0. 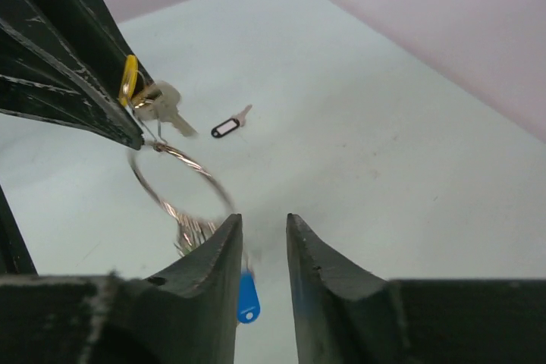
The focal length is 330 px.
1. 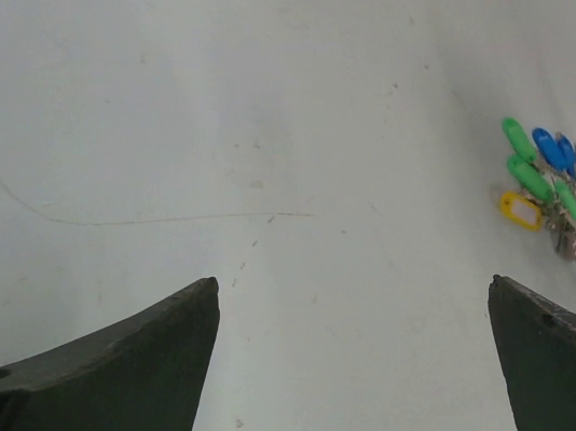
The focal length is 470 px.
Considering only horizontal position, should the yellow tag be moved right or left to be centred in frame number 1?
left
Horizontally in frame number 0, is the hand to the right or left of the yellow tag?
right
